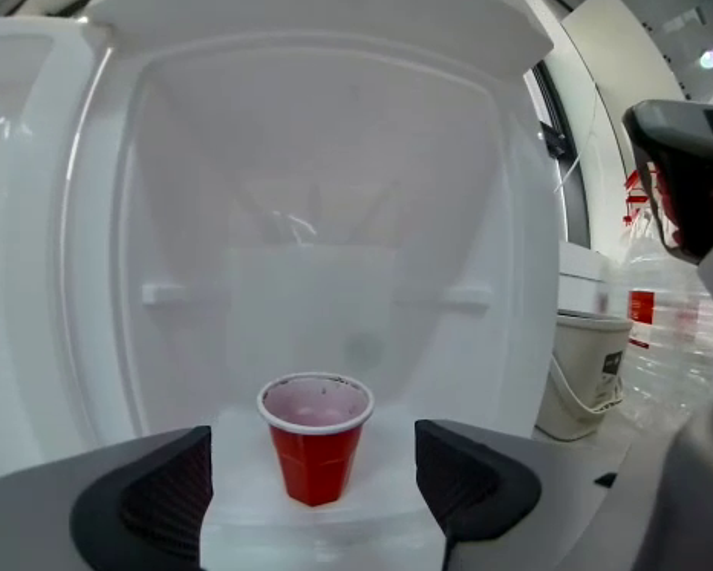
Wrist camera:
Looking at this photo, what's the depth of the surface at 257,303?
33.8 centimetres
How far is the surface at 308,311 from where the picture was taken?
35.4 centimetres
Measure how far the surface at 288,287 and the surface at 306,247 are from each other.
6.8 centimetres
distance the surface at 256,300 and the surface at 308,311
8.4 centimetres
